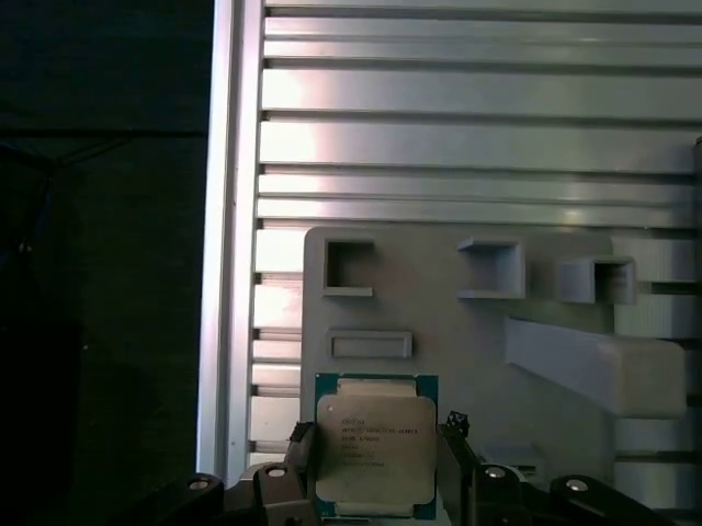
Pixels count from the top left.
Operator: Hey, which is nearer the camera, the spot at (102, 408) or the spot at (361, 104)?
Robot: The spot at (361, 104)
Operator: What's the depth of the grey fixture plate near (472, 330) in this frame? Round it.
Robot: 30 centimetres
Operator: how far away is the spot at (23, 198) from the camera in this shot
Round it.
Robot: 111 centimetres
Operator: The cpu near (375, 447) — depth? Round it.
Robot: 15 centimetres
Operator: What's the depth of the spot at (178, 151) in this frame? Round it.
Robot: 116 centimetres
